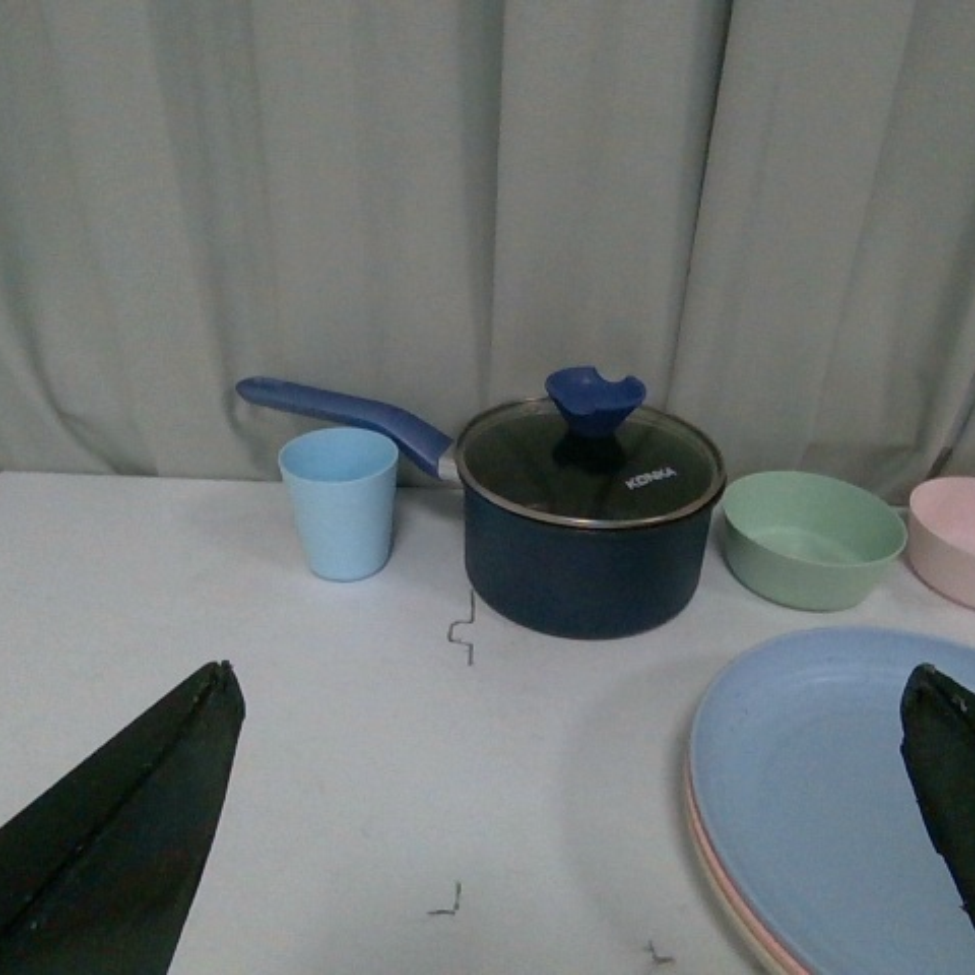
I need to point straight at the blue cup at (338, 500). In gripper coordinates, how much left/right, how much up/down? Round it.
10cm to the left, 18cm down.
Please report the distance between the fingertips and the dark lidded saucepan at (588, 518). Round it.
~35cm.
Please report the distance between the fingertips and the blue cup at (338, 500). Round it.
~41cm.
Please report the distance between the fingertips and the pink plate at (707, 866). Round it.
~29cm.
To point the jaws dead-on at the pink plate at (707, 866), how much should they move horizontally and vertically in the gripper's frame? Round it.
9cm to the right, 24cm down.
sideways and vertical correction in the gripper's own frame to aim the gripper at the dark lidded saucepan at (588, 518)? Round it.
5cm to the right, 17cm down.
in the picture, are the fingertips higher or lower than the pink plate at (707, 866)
Higher.
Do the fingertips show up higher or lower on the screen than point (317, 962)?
Higher.
